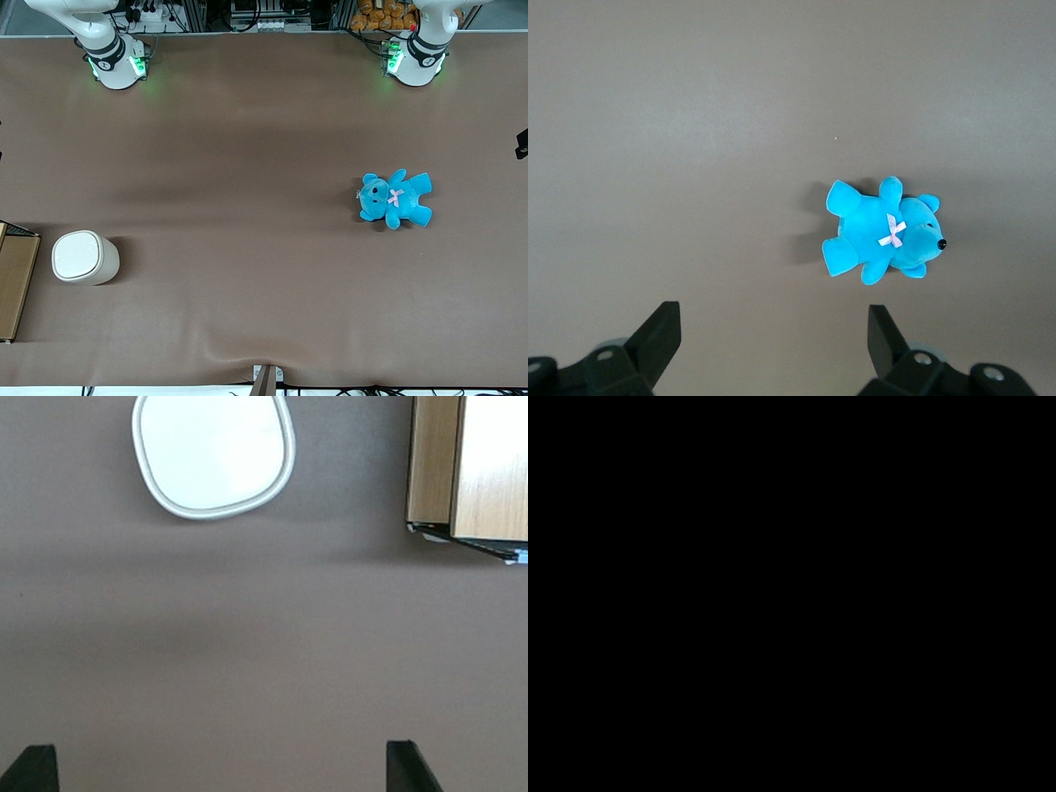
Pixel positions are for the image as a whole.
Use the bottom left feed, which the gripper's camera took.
To reach the trash can at <214, 435>, the hand has to go left.
In the camera picture, the jaws need to travel toward the trash can at <214, 435> by going up.
